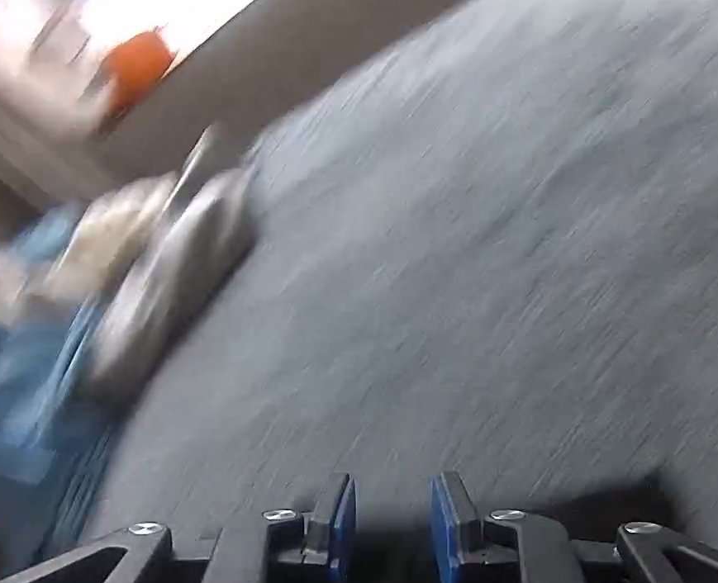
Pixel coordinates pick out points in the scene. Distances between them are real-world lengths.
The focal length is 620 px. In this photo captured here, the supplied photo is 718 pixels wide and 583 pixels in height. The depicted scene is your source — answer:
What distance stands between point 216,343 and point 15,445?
0.678 feet

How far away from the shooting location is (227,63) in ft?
4.503

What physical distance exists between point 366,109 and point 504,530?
450 millimetres

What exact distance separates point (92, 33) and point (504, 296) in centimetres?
183.5

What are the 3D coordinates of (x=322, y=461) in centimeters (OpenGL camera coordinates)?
(-1.6, -7.1, -25.5)

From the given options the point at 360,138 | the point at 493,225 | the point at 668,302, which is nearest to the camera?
the point at 668,302

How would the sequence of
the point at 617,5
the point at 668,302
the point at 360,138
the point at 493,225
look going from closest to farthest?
the point at 668,302 < the point at 493,225 < the point at 617,5 < the point at 360,138

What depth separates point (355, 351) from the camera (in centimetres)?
29.1

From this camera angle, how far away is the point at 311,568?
0.082m

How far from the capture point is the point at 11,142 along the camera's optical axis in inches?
52.75

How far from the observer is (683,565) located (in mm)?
69

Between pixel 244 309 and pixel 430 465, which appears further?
pixel 244 309

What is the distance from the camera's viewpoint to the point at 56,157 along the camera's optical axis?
1.405 meters

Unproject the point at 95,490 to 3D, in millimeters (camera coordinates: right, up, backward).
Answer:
(-180, -130, -380)

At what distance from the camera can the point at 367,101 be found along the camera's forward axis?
1.667 feet

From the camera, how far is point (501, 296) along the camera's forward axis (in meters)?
0.251

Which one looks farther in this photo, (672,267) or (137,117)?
(137,117)

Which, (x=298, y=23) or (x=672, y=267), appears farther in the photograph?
(x=298, y=23)

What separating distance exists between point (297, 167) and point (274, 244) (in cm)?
10.1

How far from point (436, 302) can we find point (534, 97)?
15.3cm

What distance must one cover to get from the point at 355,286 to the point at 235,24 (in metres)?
1.190

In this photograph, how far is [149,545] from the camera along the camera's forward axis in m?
0.076

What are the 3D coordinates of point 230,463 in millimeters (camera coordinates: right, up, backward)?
(-64, -84, -295)
